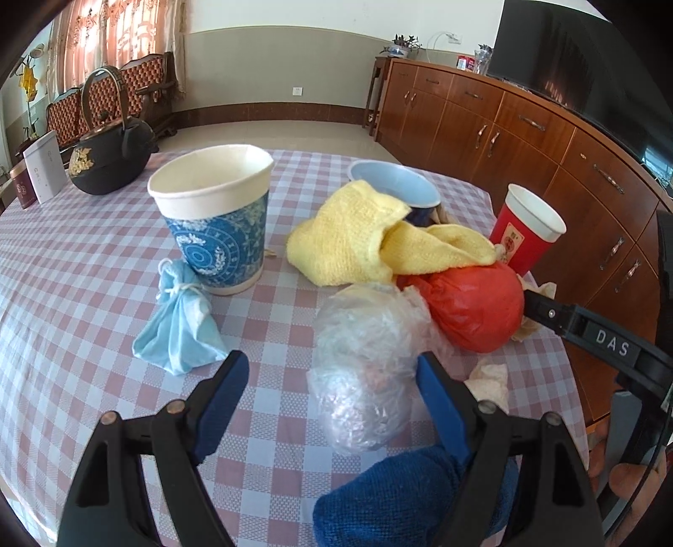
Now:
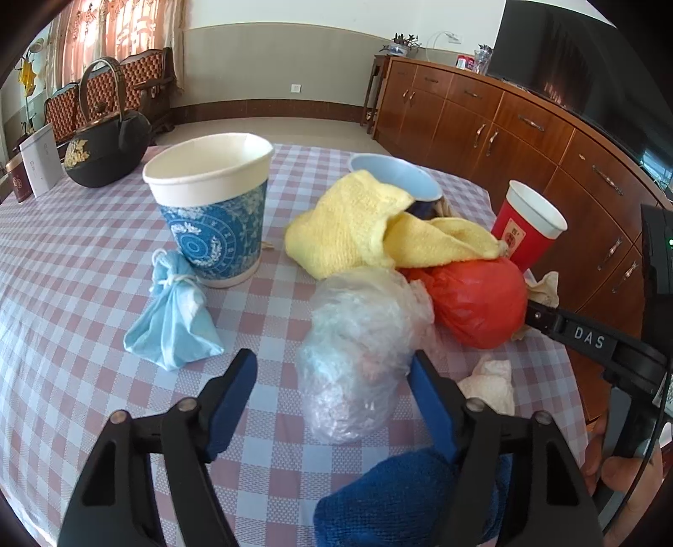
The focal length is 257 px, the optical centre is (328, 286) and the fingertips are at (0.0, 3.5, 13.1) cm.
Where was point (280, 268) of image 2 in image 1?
[282, 275]
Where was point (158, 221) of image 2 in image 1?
[163, 229]
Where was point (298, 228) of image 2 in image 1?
[299, 236]
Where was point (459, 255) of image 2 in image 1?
[455, 262]
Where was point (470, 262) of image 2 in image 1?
[467, 268]
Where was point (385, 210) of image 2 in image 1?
[382, 220]
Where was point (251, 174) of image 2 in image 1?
[252, 187]
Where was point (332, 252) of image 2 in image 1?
[332, 260]
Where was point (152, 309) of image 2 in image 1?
[159, 316]
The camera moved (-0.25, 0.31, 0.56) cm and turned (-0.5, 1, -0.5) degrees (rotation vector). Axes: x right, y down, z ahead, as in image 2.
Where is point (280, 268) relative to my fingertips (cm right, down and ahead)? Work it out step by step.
Match in image 1: (282, 275)
Lens distortion: small
Corrected for the turn = (282, 275) rotated by (0.5, -1, 0.5) degrees = (277, 272)
Disparity in y = 272 − 268 = 4 px, too small to triangulate
Depth by eye ≈ 18.1 cm
Right of the camera = (x − centre x) × depth ÷ focal length = (280 − 328) × 18.1 ÷ 257 = -3.4 cm
Down from the camera = (y − centre y) × depth ÷ focal length = (268 − 286) × 18.1 ÷ 257 = -1.3 cm
Offset = (right, down, depth) − fingertips = (-3.4, -1.3, 18.1) − (0.0, 3.5, 13.1) = (-3.4, -4.8, 5.0) cm
Between the fingers? no
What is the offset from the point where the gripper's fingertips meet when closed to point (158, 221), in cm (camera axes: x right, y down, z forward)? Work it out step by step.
Match in image 1: (163, 229)
Lens distortion: too large to triangulate
Depth by eye ≈ 20.1 cm
Right of the camera ≈ -16.3 cm
Down from the camera ≈ -6.3 cm
Offset = (right, down, depth) − fingertips = (-16.3, -6.3, 20.1) − (0.0, 3.5, 13.1) = (-16.3, -9.8, 7.0) cm
Between the fingers? no
